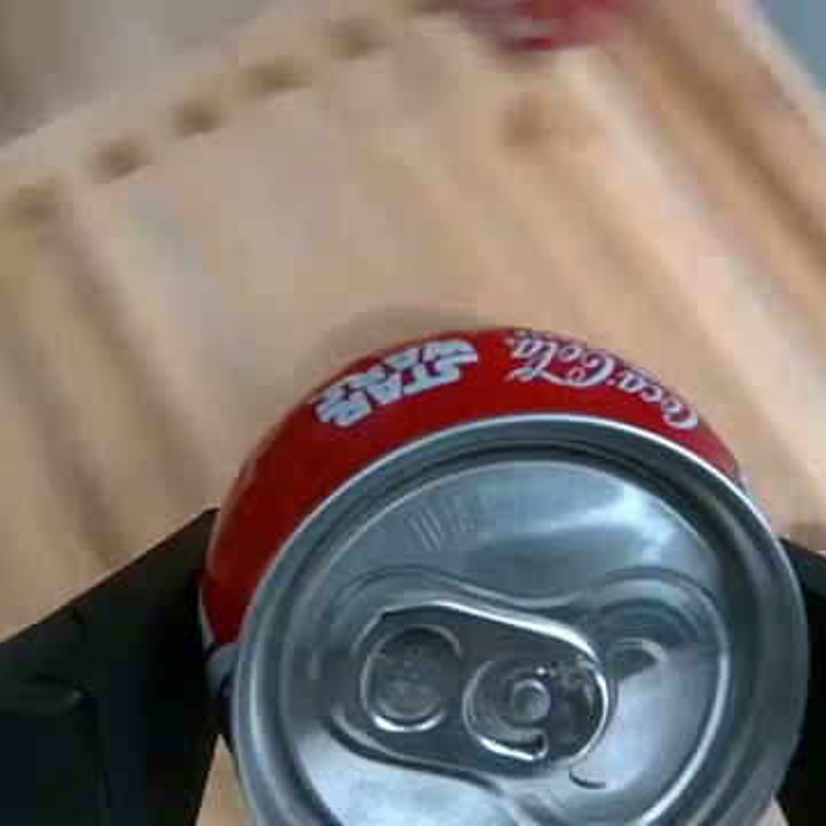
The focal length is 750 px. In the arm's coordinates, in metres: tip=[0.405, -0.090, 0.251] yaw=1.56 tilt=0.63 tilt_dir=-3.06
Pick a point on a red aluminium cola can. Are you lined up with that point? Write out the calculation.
Red aluminium cola can: pixel (508, 609)
Going straight down, the gripper lands at: (490, 537)
Gap right in the picture ≈ 0.001 m
Gap up in the picture ≈ -0.010 m
Picture right, in the arm's axes = (cos(yaw), sin(yaw)) = (cos(1.56), sin(1.56)) = (0.011, 1.000)
Picture up, in the arm's axes = (-sin(yaw), cos(yaw)) = (-1.000, 0.011)
Move = gap right · picture right + gap up · picture up = 0.001 · (0.011, 1.000) + (-0.010) · (-1.000, 0.011) = (0.010, 0.001) m
Goal = tip + move = (0.405, -0.090) + (0.010, 0.001) = (0.415, -0.089) m
Length of the move = √(0.010² + 0.001²) = 0.010 m
Lined up (within 0.02 m)? 0.010 < 0.02, so yes
